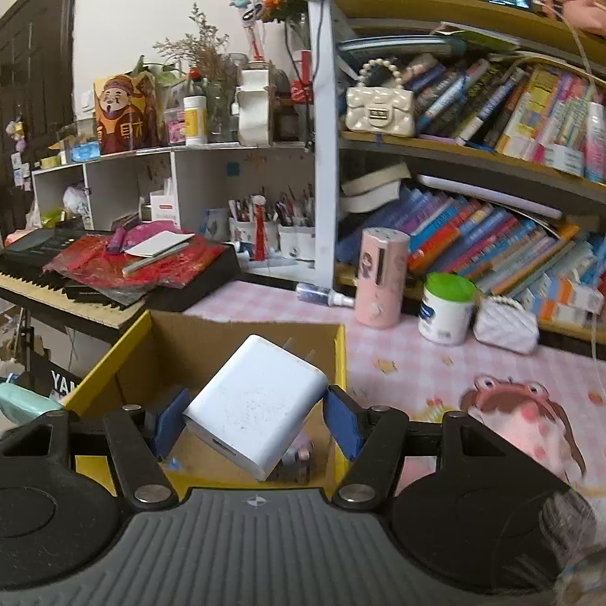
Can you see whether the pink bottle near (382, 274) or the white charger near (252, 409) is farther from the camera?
The pink bottle.
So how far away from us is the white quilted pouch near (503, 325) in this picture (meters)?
About 0.478 meters.
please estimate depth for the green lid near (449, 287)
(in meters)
About 0.504 meters.
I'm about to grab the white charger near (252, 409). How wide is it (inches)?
About 1.5 inches.
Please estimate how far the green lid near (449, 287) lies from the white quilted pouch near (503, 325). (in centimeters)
About 12.4 centimeters.
